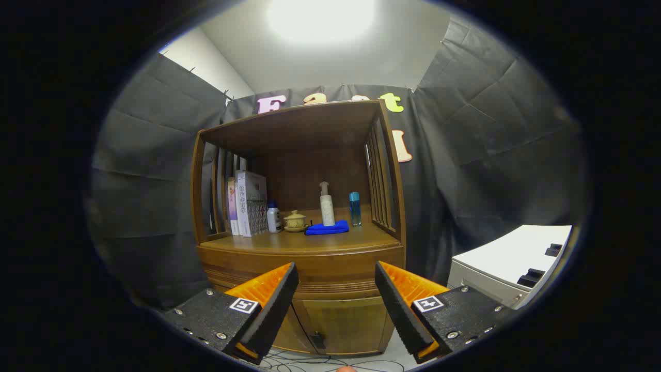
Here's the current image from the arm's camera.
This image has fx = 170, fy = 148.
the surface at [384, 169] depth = 437 mm.
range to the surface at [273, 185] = 701 mm.
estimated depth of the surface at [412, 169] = 1178 mm.
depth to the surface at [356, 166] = 697 mm.
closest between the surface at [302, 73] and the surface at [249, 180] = The surface at [249, 180].
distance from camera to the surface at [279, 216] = 590 mm.
